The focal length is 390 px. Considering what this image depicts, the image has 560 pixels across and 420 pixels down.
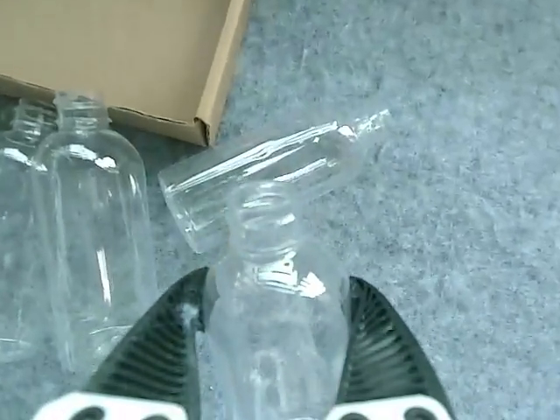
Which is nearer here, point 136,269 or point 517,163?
point 136,269

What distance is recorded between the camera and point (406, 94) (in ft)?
0.708

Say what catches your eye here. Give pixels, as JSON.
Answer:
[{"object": "bottle", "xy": [278, 337]}]

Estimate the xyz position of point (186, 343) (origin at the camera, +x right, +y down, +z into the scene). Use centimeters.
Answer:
(-2.5, 3.2, 9.7)

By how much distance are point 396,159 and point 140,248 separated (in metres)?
0.139

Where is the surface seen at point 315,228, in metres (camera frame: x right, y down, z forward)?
(0.013, 0.009, 0.202)

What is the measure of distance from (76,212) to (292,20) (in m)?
0.148

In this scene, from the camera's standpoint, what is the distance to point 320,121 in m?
0.209

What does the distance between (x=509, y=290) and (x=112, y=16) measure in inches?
9.89

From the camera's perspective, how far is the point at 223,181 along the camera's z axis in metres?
0.199

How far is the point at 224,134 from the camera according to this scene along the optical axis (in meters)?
0.203

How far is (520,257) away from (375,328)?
15.2 centimetres

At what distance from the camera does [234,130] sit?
204 mm

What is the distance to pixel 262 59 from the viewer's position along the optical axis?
210 mm

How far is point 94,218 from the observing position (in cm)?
19.0

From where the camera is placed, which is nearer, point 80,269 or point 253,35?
point 80,269

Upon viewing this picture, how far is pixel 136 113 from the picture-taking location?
0.163 metres
